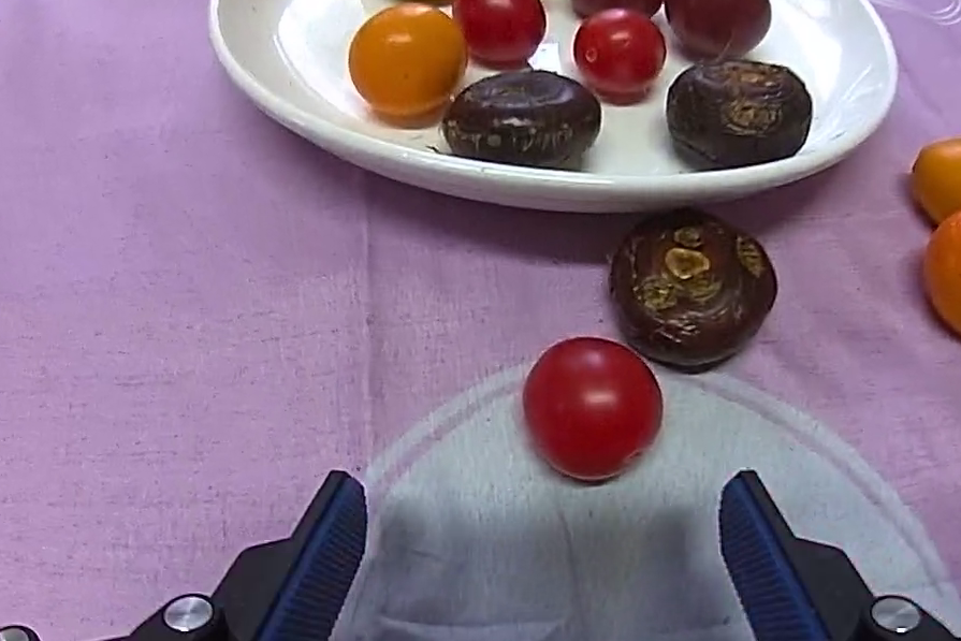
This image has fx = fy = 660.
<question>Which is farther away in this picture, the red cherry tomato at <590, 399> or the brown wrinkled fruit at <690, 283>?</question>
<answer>the brown wrinkled fruit</answer>
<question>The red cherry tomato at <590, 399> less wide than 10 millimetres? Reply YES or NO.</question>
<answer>NO</answer>
